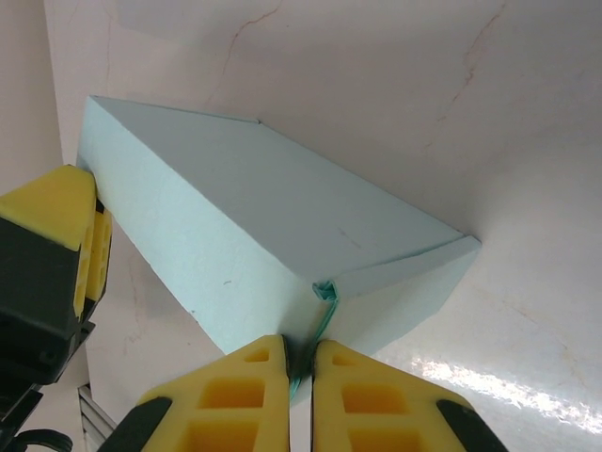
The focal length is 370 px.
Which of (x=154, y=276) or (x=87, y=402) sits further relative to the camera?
(x=87, y=402)

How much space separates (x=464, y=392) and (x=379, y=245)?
9.7 centimetres

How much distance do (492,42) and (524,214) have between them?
0.067 m

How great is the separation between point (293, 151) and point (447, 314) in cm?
11.0

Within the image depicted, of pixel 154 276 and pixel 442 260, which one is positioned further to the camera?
pixel 154 276

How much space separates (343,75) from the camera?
0.620 ft

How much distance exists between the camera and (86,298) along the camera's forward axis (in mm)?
186

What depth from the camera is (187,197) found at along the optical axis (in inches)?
4.54

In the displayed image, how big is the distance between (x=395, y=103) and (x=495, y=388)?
132mm

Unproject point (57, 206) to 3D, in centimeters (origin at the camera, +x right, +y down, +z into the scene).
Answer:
(-9.7, -0.8, 14.7)

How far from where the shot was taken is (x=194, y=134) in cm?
16.1

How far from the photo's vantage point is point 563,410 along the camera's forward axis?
0.139 meters

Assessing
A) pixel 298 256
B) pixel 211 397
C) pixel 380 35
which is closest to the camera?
pixel 211 397

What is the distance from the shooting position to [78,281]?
0.150 meters

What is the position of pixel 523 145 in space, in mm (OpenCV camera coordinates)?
(85, -30, 138)

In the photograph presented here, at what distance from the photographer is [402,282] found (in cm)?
10.2

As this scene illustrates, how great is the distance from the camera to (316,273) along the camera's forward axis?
0.089 metres

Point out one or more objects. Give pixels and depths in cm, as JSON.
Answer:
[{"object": "box", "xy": [262, 206], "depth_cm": 11.5}]
